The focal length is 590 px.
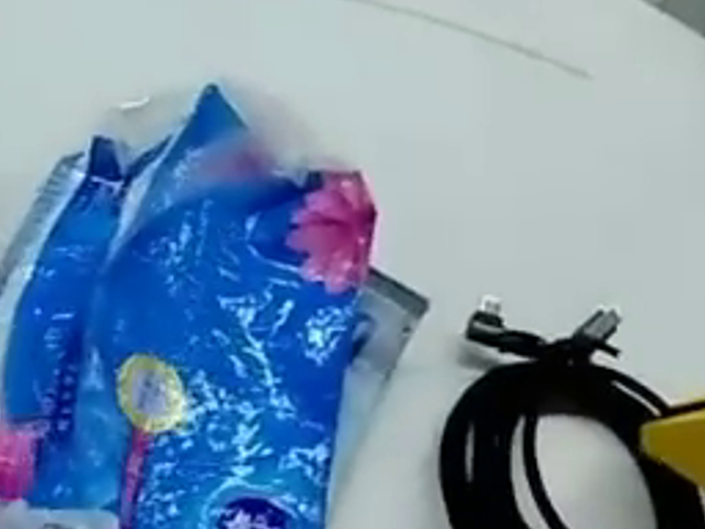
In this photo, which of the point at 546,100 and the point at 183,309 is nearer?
the point at 183,309

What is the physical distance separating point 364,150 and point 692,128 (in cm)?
39.6

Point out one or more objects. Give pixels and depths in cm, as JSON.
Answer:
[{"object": "white table", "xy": [513, 111], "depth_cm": 35.8}]

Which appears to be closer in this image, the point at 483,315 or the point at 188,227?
the point at 188,227

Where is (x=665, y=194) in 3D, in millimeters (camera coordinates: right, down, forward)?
(208, -57, 360)

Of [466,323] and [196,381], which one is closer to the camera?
[196,381]

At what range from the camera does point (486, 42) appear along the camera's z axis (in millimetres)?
433

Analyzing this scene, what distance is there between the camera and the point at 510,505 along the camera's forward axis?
15.4 centimetres

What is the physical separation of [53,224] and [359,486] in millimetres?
122

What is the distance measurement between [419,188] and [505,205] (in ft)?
0.149

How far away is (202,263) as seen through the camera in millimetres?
159

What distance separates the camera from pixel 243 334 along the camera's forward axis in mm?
156

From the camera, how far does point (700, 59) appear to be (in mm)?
791

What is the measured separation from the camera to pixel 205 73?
0.287 m

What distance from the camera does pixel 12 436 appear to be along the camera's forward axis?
4.83 inches

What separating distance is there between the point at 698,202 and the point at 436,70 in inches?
8.36

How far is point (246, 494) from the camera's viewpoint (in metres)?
0.132

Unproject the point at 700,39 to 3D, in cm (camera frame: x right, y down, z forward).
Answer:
(63.7, -49.2, 95.7)
